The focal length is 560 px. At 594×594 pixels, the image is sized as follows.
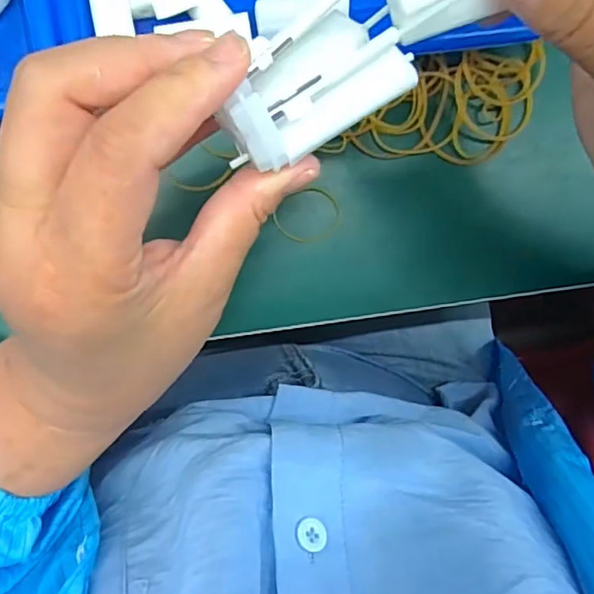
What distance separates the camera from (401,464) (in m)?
0.25

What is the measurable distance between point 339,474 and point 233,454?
4.6cm

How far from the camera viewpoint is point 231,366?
0.36 metres

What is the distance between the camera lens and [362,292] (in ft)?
1.32

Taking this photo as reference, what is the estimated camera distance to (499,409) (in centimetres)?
37.6

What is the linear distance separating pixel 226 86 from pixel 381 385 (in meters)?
0.28

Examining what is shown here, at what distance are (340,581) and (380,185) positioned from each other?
261 millimetres

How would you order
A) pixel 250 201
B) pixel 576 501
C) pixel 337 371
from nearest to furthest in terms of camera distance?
1. pixel 250 201
2. pixel 576 501
3. pixel 337 371

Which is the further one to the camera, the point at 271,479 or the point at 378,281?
the point at 378,281

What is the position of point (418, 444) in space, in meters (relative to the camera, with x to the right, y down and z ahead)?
(0.055, 0.067, 0.259)

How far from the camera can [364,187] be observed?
395 mm

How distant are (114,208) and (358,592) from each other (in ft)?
0.54

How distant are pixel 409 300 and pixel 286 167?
0.772 ft

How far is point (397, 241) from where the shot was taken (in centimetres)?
39.2

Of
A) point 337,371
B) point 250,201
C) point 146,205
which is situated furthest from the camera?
point 337,371

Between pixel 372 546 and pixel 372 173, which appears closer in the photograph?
pixel 372 546

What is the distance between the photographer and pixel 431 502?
23.4cm

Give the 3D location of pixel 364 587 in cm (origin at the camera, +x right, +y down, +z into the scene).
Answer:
(2.5, 10.7, 21.3)

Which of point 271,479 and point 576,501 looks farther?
point 576,501

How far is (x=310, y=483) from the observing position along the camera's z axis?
232 mm

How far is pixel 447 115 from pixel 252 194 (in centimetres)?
16.6

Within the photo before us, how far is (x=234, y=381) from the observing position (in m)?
0.35

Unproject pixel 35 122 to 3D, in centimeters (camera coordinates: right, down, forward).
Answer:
(-6.5, -4.4, 13.5)
